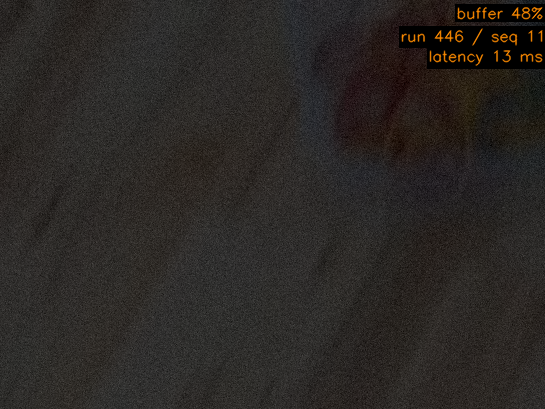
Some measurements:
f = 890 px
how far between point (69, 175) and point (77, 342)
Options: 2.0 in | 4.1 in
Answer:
4.1 in
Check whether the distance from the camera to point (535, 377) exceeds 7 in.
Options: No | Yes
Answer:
Yes
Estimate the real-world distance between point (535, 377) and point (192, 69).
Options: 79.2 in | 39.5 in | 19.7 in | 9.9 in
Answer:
9.9 in
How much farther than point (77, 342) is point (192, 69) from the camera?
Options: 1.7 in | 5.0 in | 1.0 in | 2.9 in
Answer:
2.9 in
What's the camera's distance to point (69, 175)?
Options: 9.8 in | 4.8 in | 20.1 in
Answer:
20.1 in
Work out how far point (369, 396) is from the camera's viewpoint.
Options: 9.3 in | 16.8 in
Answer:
16.8 in
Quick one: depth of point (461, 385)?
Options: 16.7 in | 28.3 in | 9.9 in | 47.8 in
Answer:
16.7 in
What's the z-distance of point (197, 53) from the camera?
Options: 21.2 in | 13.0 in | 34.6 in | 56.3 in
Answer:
21.2 in
